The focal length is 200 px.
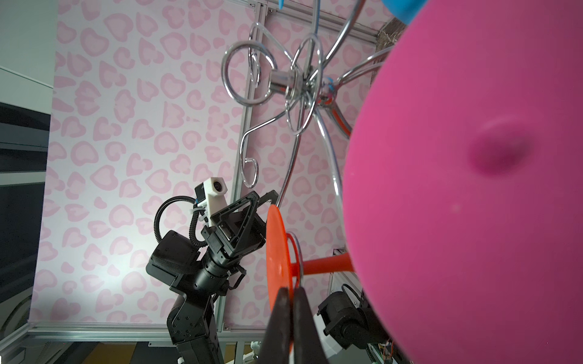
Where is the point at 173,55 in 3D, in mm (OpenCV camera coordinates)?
(-360, -372, 633)

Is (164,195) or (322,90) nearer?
(322,90)

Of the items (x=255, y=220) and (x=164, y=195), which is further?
(x=164, y=195)

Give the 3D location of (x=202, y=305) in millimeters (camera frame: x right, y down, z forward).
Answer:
(-149, 197, 349)

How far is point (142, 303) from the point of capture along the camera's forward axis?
0.666m

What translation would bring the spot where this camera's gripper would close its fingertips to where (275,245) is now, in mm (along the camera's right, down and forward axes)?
(-7, -18, 21)

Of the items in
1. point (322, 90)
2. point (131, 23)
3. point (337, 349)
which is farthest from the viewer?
point (131, 23)

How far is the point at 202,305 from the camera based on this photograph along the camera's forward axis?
348 mm

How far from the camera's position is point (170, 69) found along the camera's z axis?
0.635 metres

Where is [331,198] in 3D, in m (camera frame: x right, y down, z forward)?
(0.154, 0.055, 0.757)

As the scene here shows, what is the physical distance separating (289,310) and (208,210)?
11.82 inches

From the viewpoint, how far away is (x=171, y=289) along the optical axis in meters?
0.335

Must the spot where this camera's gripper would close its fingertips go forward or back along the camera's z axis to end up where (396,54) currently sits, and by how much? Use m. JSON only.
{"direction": "back", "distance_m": 0.048}

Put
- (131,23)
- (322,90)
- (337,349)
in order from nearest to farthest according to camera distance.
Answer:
(322,90) → (337,349) → (131,23)

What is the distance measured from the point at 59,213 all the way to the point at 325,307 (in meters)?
0.804

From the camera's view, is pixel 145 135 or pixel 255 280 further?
pixel 255 280

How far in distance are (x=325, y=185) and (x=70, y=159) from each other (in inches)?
31.55

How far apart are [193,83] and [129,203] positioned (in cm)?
41.0

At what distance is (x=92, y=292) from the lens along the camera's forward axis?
0.639m

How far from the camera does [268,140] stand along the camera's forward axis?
703 mm

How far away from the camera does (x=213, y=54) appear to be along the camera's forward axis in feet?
2.138

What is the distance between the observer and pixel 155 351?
2.472 ft

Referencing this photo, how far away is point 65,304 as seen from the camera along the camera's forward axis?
2.054 ft

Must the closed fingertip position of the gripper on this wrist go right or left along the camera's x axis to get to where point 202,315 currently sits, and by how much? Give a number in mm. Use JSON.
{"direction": "left", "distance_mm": 145}

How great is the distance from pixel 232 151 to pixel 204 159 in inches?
3.67

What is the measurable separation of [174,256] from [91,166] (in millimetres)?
530

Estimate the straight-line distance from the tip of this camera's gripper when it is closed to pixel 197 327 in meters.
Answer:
0.342
